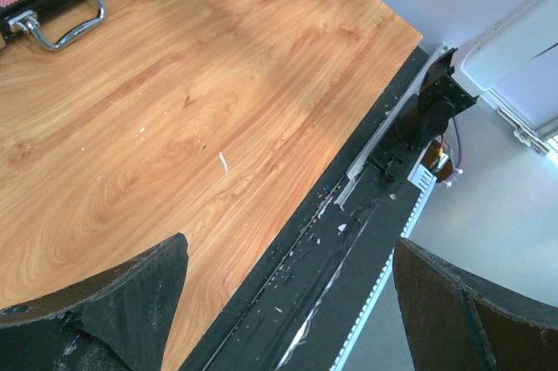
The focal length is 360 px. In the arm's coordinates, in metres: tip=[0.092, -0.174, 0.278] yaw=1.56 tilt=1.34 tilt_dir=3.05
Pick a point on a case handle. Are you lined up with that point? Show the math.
Case handle: pixel (26, 22)
Going straight down, the gripper lands at: (199, 318)
Gap right in the image ≈ -0.236 m
Gap up in the image ≈ 0.301 m
Image right, in the arm's axes = (cos(yaw), sin(yaw)) = (cos(1.56), sin(1.56)) = (0.011, 1.000)
Image up, in the arm's axes = (-sin(yaw), cos(yaw)) = (-1.000, 0.011)
Move = gap right * image right + gap up * image up = -0.236 * (0.011, 1.000) + 0.301 * (-1.000, 0.011) = (-0.304, -0.233) m
New position = tip + move = (0.092, -0.174) + (-0.304, -0.233) = (-0.212, -0.407) m
Distance to move = sqrt((-0.304)^2 + (-0.233)^2) = 0.383 m
Lined up (within 0.02 m)? 0.383 >= 0.02, so no
